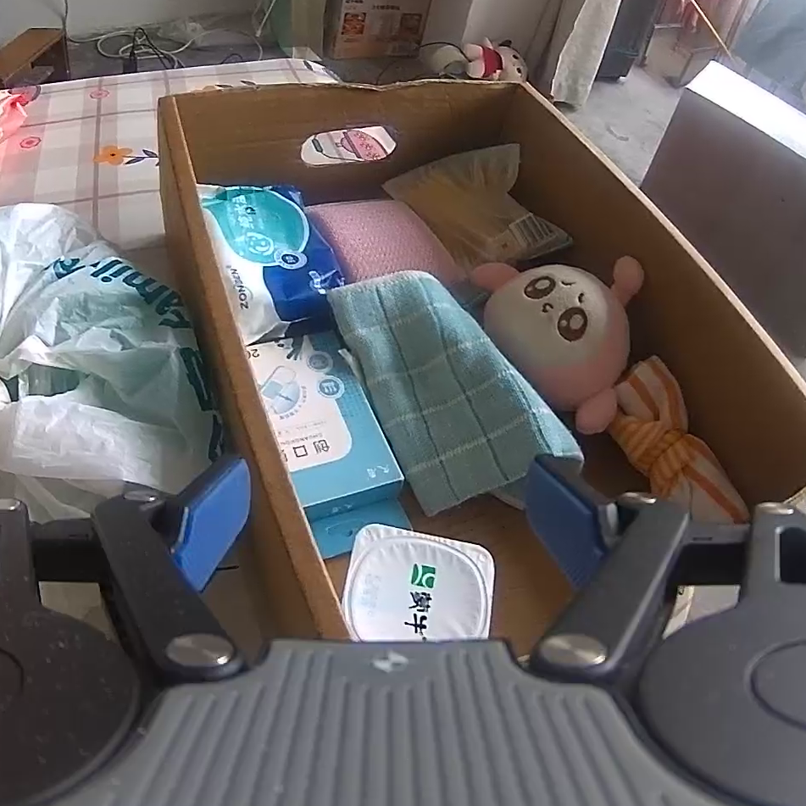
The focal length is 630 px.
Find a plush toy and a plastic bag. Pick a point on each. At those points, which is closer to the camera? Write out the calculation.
Plush toy: pixel (558, 324), depth ≈ 36.9 cm
Plastic bag: pixel (44, 366), depth ≈ 24.6 cm
Compare the depths: 24.6 < 36.9
Closer: plastic bag
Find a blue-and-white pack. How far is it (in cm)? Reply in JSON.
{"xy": [275, 263], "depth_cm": 39.4}
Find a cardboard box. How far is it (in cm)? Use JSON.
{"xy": [755, 412], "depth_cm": 32.8}
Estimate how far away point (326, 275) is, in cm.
40.0
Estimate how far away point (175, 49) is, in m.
1.69
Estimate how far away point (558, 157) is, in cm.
46.1
